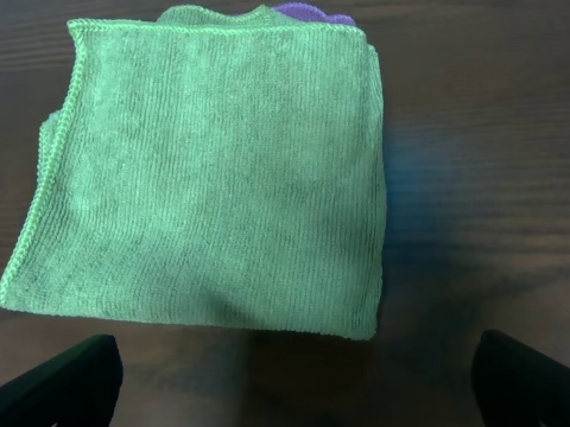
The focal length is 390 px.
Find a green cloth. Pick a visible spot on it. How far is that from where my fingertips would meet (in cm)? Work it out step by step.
Where the fingertips would meet: at (285, 350), depth ≈ 9.5 cm
Green cloth: at (206, 220), depth ≈ 15.7 cm
Ahead = object depth - fingertip depth = 15.7 - 9.5 = 6.2 cm
Right of the fingertips ≈ -3.3 cm
Down from the fingertips ≈ -3.2 cm
Distance = √(ahead² + right² + down²) = √(6.2² + (-3.3)² + (-3.2)²) = 7.7 cm
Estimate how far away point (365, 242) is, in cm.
15.1
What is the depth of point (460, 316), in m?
0.168
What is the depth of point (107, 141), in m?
0.166
